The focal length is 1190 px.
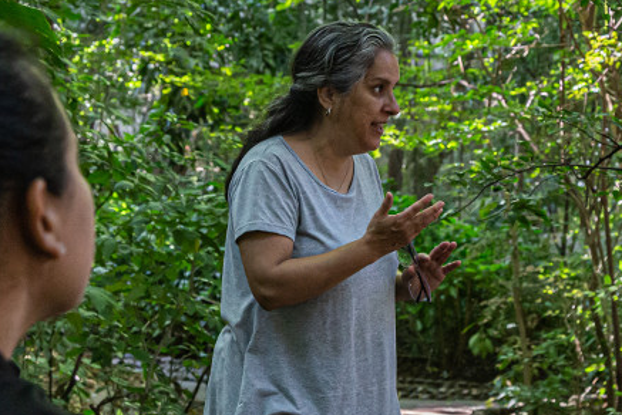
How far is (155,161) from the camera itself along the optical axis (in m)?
6.10

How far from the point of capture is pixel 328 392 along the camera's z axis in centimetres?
283

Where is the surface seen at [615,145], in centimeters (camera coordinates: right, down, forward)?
(112, -23, 434)

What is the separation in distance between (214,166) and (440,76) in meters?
4.11

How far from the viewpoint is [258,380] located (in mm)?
2845

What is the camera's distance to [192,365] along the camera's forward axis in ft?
20.1

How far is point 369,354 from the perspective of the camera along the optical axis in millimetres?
2965

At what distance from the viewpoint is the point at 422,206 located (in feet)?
8.86

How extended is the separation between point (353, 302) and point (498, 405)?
910cm

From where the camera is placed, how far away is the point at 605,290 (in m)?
9.11

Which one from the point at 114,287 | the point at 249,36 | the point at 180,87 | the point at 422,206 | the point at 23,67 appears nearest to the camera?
the point at 23,67

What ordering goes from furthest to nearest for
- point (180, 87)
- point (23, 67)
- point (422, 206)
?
point (180, 87)
point (422, 206)
point (23, 67)

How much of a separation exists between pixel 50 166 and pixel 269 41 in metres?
13.3

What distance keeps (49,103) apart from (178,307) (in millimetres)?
4565

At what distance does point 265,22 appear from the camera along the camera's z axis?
1449cm

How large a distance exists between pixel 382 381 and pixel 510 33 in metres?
6.64

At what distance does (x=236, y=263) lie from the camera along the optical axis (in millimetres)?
2977

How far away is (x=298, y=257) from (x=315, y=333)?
0.19 metres

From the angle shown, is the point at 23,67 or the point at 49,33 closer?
the point at 23,67

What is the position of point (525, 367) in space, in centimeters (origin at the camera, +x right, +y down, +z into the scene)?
(206, 153, 1133)

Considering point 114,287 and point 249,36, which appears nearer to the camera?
point 114,287

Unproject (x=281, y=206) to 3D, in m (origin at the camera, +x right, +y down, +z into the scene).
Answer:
(-0.07, 0.00, 2.87)

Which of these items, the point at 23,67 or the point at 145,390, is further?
the point at 145,390
